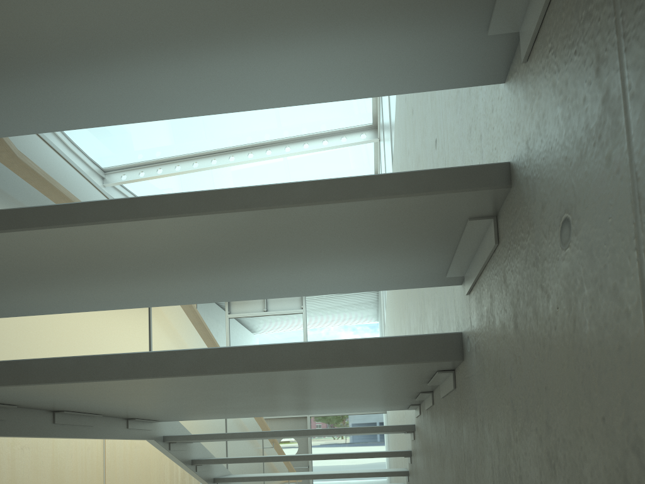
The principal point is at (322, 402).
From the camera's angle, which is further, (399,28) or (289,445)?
(289,445)

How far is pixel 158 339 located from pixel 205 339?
0.63m

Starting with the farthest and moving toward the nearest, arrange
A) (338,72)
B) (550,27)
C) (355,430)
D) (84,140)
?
(84,140) > (355,430) > (338,72) > (550,27)

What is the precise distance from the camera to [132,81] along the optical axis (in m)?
0.75

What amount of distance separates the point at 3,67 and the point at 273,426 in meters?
12.7

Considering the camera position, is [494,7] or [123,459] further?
[123,459]

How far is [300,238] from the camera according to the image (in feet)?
3.07

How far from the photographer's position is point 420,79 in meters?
0.77

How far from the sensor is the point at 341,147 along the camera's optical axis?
8396 millimetres

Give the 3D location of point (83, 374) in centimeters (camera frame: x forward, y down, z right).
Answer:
(137, -7, -61)

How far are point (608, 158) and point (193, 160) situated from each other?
9.22 m

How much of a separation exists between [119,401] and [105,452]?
7559 millimetres

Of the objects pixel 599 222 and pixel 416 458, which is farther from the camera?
pixel 416 458

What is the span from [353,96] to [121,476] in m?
9.39

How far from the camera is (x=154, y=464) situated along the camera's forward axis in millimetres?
10674

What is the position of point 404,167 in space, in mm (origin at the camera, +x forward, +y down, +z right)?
(2927, -1284, 446)

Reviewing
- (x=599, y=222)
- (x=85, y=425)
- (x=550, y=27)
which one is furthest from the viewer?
(x=85, y=425)

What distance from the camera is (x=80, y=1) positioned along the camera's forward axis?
616 mm

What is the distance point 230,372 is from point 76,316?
4.66 feet

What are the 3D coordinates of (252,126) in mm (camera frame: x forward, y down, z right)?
(7971, -4099, -1037)

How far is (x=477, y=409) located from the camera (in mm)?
1138

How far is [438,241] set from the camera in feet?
3.21

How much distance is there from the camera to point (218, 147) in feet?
27.6
